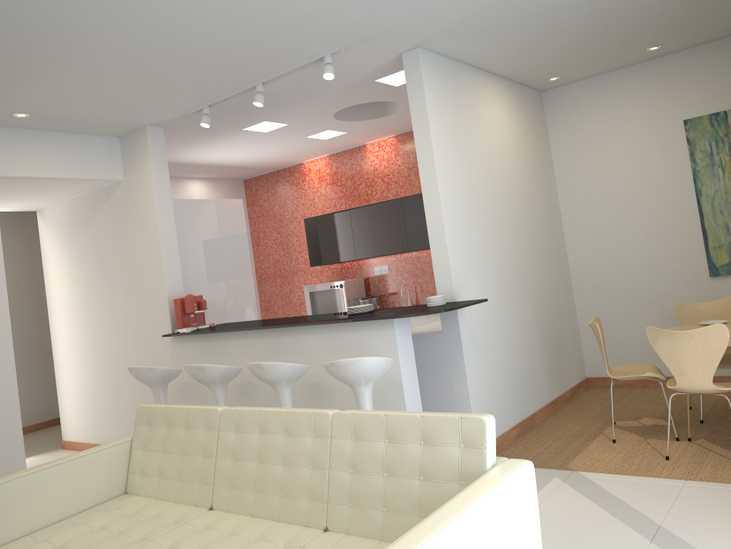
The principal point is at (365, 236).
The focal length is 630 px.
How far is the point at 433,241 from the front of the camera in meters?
4.87

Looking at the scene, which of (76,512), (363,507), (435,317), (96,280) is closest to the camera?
(363,507)

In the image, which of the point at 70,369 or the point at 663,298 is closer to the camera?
the point at 663,298

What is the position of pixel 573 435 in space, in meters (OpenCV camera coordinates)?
(1.67, 1.59, 5.08)

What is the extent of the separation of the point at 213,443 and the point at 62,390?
477cm

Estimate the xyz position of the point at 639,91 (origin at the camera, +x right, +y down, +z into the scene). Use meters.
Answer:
(2.71, -1.44, 6.26)

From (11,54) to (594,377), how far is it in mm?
5956

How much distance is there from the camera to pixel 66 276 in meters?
7.05

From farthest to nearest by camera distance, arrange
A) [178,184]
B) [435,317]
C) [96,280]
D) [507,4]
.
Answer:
[178,184], [435,317], [96,280], [507,4]

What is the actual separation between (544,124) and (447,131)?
2.17m

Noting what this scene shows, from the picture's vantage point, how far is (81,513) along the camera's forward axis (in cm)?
344

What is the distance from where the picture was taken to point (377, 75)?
216 inches

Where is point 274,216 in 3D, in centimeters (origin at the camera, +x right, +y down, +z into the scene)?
(-136, -31, 941)

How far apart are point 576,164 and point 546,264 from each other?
119cm

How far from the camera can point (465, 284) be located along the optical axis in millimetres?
4932

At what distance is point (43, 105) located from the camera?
5.04 meters

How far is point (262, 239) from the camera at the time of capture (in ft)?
31.5

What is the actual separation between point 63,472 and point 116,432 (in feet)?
11.0

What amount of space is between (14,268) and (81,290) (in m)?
2.55

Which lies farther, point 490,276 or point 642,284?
point 642,284

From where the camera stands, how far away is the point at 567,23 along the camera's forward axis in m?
4.84

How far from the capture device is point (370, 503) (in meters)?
2.63

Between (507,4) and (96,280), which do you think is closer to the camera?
(507,4)
